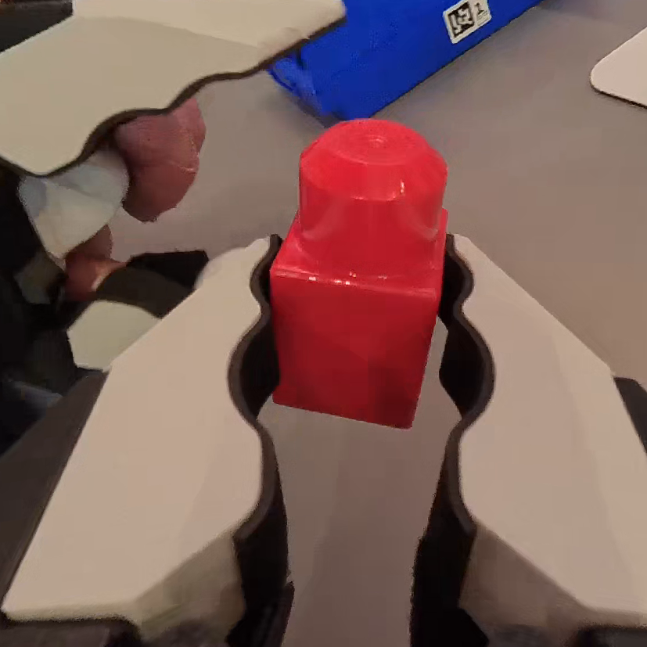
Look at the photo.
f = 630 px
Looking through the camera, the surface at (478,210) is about 0.399 m away.
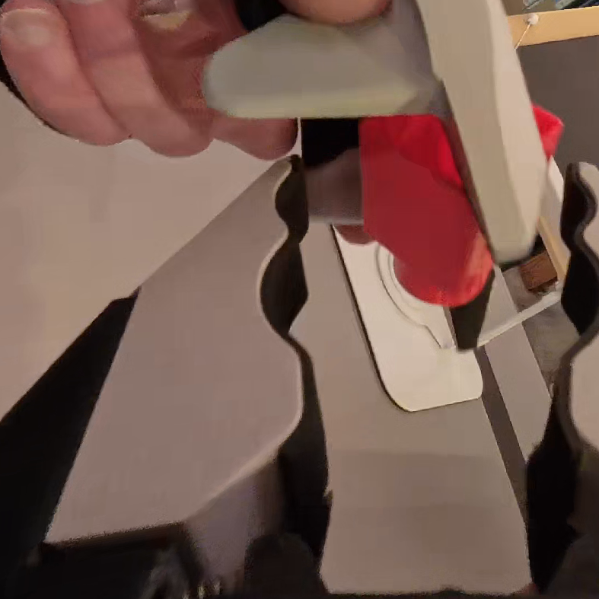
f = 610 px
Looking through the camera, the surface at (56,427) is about 0.082 m away.
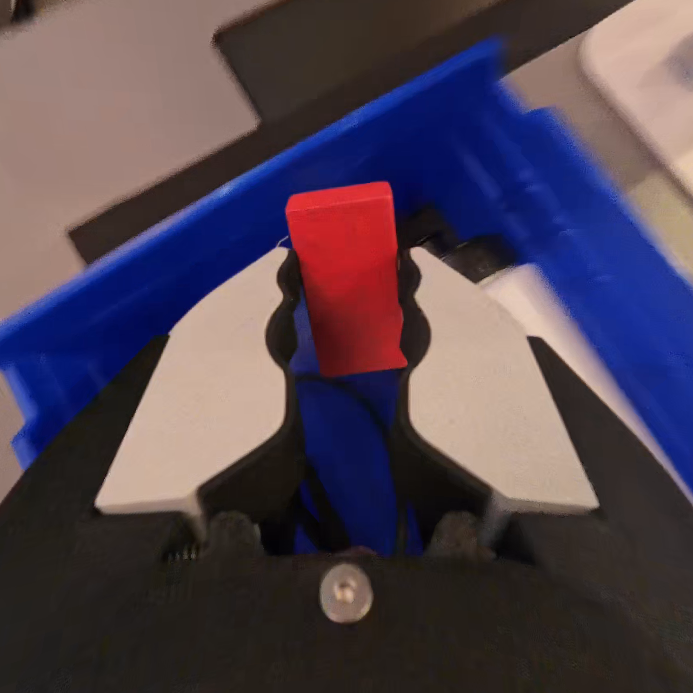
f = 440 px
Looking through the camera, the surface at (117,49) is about 0.251 m away.
